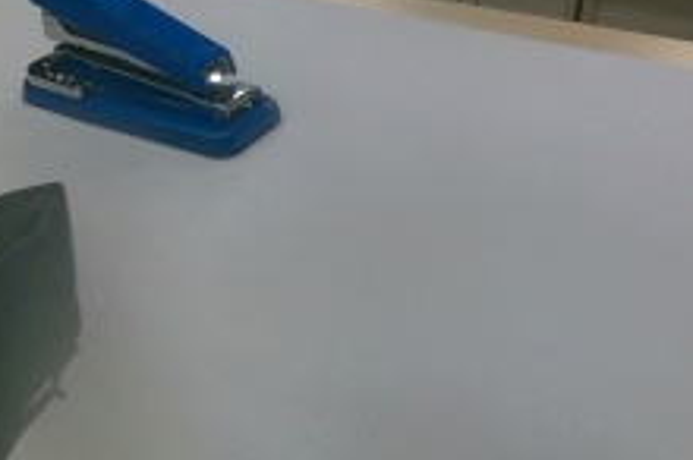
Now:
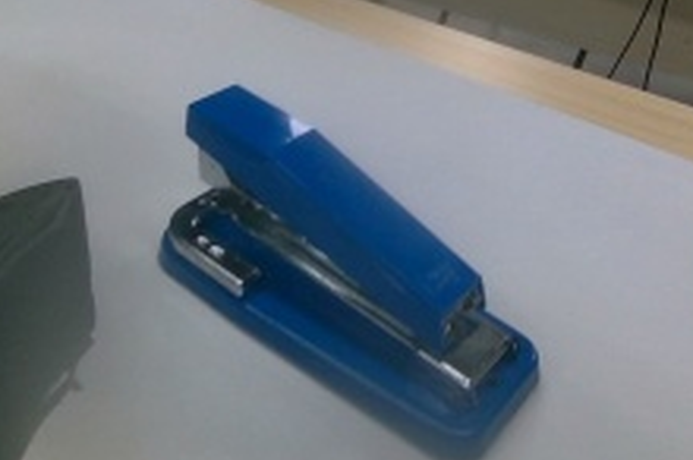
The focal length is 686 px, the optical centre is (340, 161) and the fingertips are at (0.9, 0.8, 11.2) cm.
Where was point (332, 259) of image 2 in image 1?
[137, 58]
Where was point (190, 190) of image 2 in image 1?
[42, 51]
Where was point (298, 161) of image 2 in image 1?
out of view
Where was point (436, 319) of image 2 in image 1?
[199, 73]
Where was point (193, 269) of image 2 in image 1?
[45, 92]
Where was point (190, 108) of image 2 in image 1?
out of view
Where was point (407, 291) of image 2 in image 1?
[180, 60]
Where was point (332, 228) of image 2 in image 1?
[129, 34]
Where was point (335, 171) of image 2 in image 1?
[131, 3]
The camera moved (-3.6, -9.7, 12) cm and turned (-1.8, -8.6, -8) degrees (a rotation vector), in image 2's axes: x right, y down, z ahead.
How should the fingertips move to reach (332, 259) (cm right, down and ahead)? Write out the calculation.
In image 1: (137, 58)
Lens distortion: small
With the camera's turn undone = (137, 58) rotated by (1.8, 8.6, 8) degrees = (261, 20)
Parallax in y = 20 - 259 = -239 px
Pixels from centre = 20 - 161 = -141 px
Depth = (focal length × move down - pixels from centre × move ahead) / parallax = (686 × (-9.7) - (-141) × 12) / (-239) = (-6654.2 - (-1692)) / (-239) = -4962.2 / (-239) = 20.8 cm
Right of the camera = (x - centre x) × depth / focal length = (332 - 340) × 20.8 / 686 = -0.2 cm
Down from the camera = (y - centre y) × depth / focal length = (259 - 161) × 20.8 / 686 = 3.0 cm
Offset = (right, down, depth) - fingertips = (-0.2, 3.0, 20.8) - (0.9, 0.8, 11.2) = (-1.1, 2.2, 9.6) cm
Between the fingers? no
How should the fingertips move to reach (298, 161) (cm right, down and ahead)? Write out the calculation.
In image 1: out of view, so can't triangulate
Depth by eye ≈ 20.9 cm
Right of the camera = (x - centre x) × depth / focal length = (298 - 340) × 20.9 / 686 = -1.3 cm
Down from the camera = (y - centre y) × depth / focal length = (161 - 161) × 20.9 / 686 = 0.0 cm
Offset = (right, down, depth) - fingertips = (-1.3, 0.0, 20.9) - (0.9, 0.8, 11.2) = (-2.2, -0.8, 9.7) cm
Between the fingers? no
